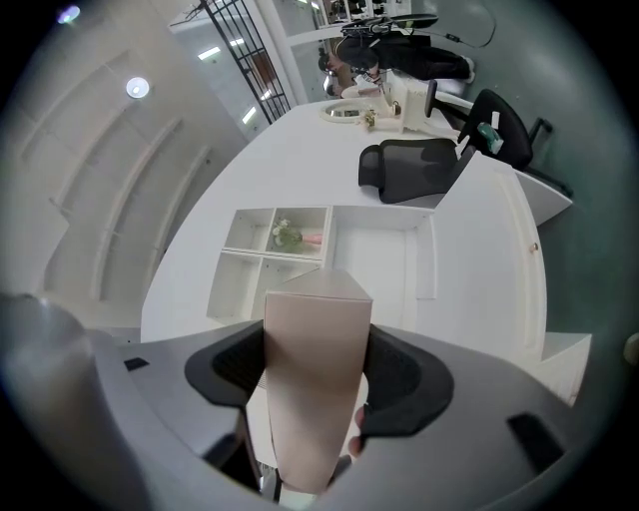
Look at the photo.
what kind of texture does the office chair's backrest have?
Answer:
it's a see-through mesh.
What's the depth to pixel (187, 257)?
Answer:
approximately 1.229 meters
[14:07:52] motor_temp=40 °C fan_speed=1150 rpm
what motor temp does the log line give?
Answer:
the log gives a motor temp of 40 °C.
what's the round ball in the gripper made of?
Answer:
it isn't a ball, the gripper is holding a box with flat sides.
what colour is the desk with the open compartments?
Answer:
white
